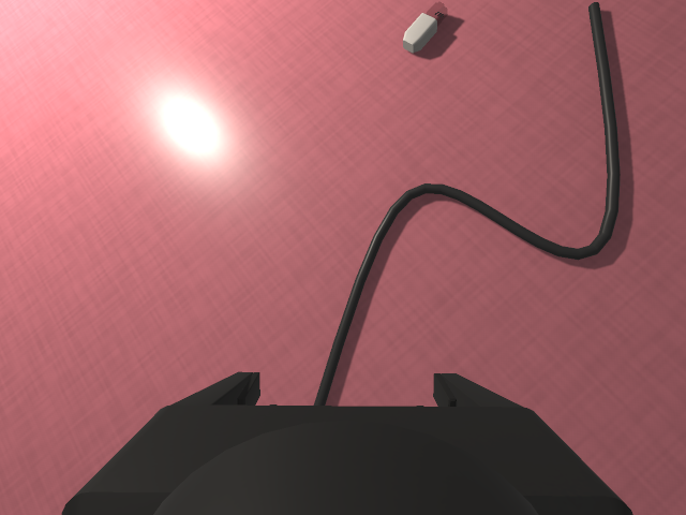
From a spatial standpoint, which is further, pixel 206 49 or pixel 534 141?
pixel 206 49

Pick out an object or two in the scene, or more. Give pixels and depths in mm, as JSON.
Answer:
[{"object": "plug", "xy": [423, 28], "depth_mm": 299}]

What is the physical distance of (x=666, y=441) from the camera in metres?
0.211

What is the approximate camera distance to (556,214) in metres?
0.255

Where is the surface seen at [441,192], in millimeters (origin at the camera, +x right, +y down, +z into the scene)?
(66, -44, 268)

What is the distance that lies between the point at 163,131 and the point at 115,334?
0.554 ft

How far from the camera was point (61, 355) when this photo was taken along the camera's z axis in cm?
29.3

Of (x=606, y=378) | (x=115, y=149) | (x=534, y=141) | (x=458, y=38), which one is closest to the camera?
(x=606, y=378)

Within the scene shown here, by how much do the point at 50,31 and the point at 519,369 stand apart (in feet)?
1.703

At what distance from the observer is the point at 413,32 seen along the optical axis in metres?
0.299

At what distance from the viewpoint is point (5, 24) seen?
414 mm

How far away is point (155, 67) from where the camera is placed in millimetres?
357

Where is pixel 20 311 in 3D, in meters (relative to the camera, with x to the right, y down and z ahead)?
(-0.252, 0.042, 0.310)

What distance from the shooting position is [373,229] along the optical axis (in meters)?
0.275

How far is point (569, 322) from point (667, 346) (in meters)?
0.051

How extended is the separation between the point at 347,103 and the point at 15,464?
352 mm

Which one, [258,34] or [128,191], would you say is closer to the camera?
[128,191]

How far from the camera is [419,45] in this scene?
30.2 centimetres
